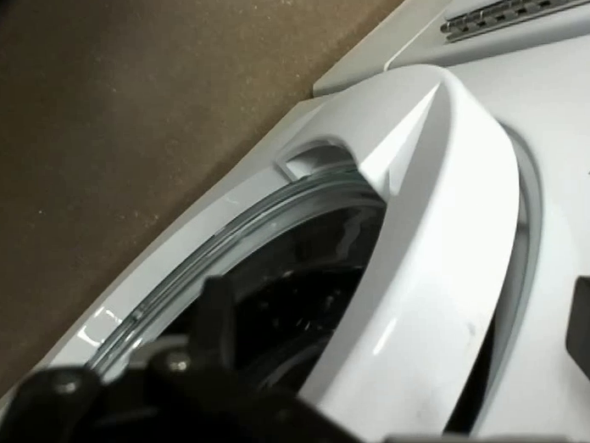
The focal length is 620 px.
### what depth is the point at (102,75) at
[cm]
88.0 cm.

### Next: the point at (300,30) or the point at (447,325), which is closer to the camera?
The point at (447,325).

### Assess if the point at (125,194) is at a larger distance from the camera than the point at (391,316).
Yes.

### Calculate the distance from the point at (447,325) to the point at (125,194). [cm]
76.8 cm.

